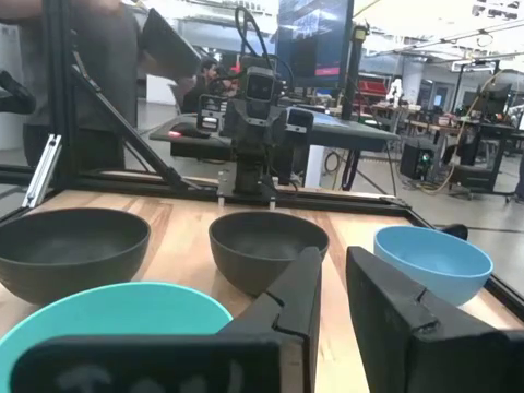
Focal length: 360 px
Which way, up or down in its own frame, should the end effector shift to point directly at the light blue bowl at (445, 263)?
Down.

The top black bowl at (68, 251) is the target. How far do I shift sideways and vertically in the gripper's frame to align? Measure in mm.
Left: 282 millimeters and down: 149 millimeters.

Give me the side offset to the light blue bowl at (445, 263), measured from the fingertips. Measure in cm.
Right: 19.9 centimeters.

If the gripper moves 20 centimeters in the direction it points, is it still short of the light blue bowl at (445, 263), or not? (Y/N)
Y.

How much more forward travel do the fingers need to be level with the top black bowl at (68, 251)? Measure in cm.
About 27.0 centimeters.

